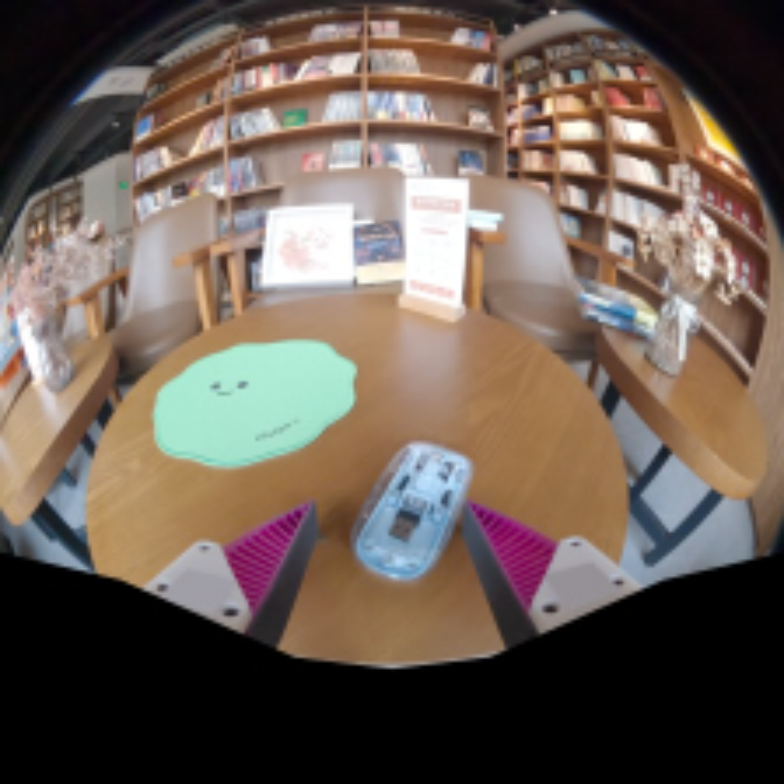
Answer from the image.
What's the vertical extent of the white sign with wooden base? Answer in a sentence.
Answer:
As it sits, the white sign with wooden base is 0.205 meters tall.
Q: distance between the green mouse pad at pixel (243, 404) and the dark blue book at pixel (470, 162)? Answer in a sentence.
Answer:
The actual distance between the green mouse pad at pixel (243, 404) and the dark blue book at pixel (470, 162) is close to 2.113 meters.
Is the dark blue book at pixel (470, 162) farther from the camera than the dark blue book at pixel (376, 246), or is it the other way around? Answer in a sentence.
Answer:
Comparing how far the dark blue book at pixel (470, 162) and the dark blue book at pixel (376, 246) are from the camera, the farther is the dark blue book at pixel (470, 162).
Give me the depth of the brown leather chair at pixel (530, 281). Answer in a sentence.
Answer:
The distance from the camera to the brown leather chair at pixel (530, 281) comes out to 1.018 meters.
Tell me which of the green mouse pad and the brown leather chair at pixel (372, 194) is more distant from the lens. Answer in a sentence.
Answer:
Of the two, the green mouse pad and the brown leather chair at pixel (372, 194), the farther is the brown leather chair.
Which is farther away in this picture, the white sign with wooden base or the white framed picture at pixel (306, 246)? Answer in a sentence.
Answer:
In terms of distance to the camera, between the white sign with wooden base and the white framed picture at pixel (306, 246) the larger belongs to the white framed picture.
